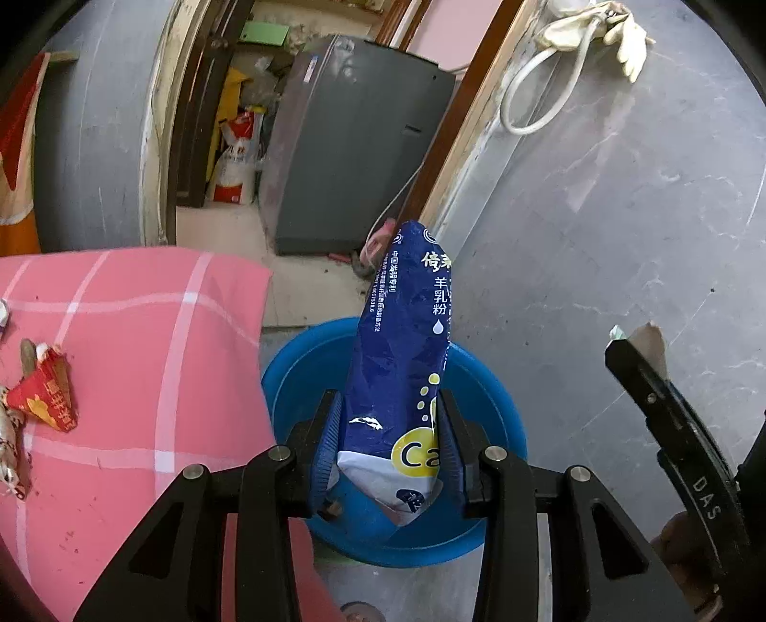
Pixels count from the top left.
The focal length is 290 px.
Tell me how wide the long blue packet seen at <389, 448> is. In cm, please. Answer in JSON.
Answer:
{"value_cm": 4}
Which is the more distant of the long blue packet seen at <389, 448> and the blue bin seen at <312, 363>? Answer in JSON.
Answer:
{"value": "blue bin"}
